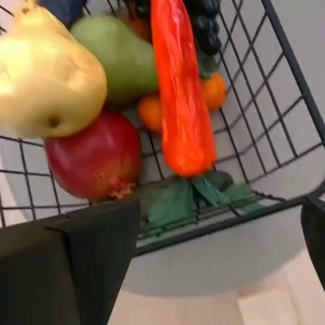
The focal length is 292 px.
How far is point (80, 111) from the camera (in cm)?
19.2
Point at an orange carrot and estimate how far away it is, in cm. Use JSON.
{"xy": [180, 90], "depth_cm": 21.8}
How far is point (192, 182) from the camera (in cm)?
25.0
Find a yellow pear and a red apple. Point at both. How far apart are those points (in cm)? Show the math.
Yellow pear: at (34, 77), depth: about 16.9 cm
Red apple: at (94, 154), depth: about 23.0 cm
Gap in the image plane: about 4.7 cm
Depth gap = 23.0 - 16.9 = 6.1 cm
Total distance = sqrt(gap in the image plane^2 + depth gap^2) = sqrt(4.7^2 + 6.1^2) = 7.7 cm
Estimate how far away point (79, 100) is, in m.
0.185
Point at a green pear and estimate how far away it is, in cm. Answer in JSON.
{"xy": [115, 54], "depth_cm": 23.1}
